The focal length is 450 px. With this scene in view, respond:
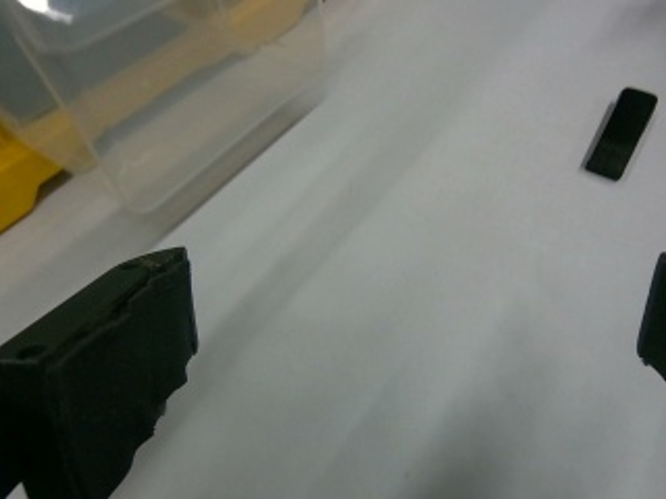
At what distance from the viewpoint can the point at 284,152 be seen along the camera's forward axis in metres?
0.221

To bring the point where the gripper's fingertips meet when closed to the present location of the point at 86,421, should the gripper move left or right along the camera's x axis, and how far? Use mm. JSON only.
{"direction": "left", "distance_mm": 53}

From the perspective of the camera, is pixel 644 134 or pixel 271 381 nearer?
pixel 271 381

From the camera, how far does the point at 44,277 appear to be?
18.9 centimetres

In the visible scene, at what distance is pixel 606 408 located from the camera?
139 millimetres

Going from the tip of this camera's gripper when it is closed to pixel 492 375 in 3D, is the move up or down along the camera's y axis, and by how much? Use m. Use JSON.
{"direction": "down", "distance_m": 0.035}

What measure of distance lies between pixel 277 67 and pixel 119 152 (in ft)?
0.323

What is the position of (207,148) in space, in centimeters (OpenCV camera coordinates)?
(-6.1, -4.9, 22.7)

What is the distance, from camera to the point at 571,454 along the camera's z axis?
133 mm

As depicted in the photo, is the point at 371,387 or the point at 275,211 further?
the point at 275,211

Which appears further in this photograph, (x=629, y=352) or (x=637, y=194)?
(x=637, y=194)

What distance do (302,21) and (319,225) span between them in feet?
0.557

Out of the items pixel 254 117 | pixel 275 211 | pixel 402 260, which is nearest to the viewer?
pixel 402 260

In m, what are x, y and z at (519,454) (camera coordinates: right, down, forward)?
(0.057, 0.063, 0.134)

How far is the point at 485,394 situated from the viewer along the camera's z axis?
0.145 metres

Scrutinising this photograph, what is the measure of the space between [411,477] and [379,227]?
9.6cm

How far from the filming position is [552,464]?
0.431 feet

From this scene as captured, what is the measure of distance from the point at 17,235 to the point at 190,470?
0.435 ft

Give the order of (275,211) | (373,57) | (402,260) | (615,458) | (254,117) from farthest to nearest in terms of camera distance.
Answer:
1. (373,57)
2. (254,117)
3. (275,211)
4. (402,260)
5. (615,458)

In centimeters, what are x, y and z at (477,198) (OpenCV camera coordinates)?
(6.4, -2.3, 19.5)

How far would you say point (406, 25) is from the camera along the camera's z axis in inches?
11.15

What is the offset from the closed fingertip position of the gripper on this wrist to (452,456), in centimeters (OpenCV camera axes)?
(1.7, 5.6, 2.4)

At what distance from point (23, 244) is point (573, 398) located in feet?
0.729

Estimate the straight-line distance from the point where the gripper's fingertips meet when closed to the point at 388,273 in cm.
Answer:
6.4

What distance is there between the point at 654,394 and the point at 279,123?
198mm

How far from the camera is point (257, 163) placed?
0.716 feet

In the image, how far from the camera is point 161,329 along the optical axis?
7.8 cm
